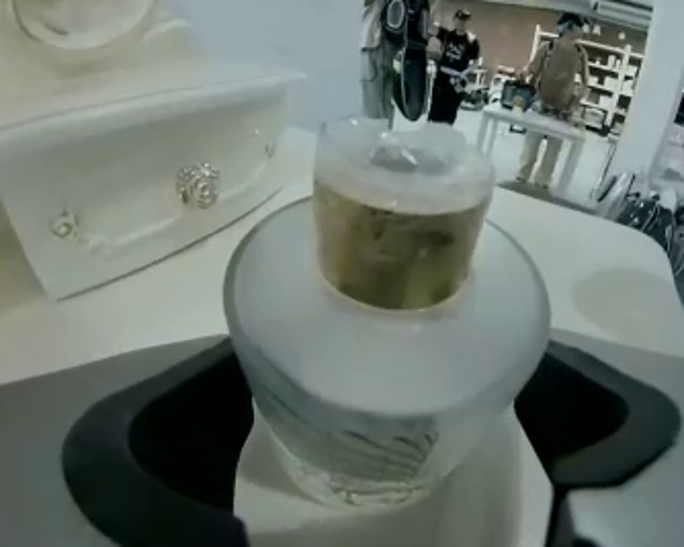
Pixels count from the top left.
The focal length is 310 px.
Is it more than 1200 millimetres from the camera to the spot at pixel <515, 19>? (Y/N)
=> Y
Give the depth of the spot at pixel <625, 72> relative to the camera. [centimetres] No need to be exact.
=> I'd estimate 262 centimetres.
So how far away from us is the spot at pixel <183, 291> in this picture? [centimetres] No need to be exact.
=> Roughly 15 centimetres from the viewpoint.
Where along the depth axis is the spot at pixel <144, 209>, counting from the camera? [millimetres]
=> 140 millimetres.
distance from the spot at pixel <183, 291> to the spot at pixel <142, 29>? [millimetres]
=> They're about 202 millimetres apart.
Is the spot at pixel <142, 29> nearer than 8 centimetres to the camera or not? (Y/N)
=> N
